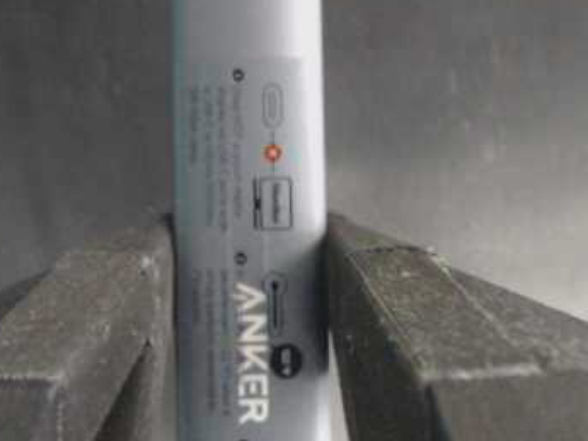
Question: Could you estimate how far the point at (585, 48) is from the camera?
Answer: Approximately 31.7 centimeters.

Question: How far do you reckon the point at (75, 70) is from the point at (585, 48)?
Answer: Approximately 14.9 centimeters.

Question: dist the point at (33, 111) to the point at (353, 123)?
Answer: Approximately 9.4 centimeters.

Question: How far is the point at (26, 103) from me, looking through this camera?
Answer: Approximately 31.6 centimeters.

